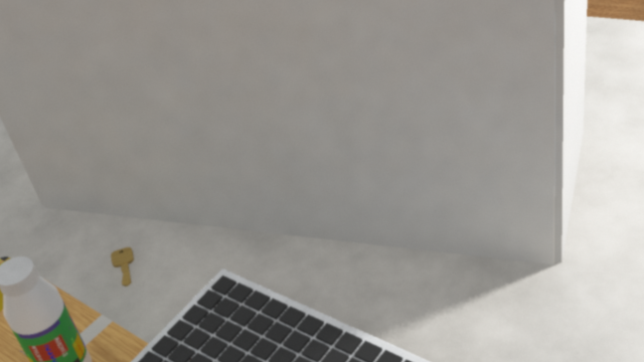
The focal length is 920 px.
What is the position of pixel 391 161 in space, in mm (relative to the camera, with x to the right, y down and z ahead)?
(57, -16, 761)

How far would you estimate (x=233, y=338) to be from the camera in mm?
756

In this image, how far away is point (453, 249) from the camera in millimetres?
808

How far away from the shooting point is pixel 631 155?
87.0cm

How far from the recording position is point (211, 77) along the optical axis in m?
0.76

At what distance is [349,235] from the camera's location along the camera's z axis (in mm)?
837

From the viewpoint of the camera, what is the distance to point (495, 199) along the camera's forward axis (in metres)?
0.75

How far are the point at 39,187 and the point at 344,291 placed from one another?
13.59 inches

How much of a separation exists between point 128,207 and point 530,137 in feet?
1.35

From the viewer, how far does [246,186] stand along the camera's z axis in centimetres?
83.5

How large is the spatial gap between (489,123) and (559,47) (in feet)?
0.28

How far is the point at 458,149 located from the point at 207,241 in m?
0.27

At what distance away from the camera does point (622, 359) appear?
2.299 feet

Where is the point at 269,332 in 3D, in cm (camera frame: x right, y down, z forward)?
(-4.3, 12.4, 75.3)

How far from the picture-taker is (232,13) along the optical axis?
0.71 m

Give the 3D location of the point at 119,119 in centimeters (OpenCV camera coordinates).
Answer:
(-18.2, -5.5, 82.8)
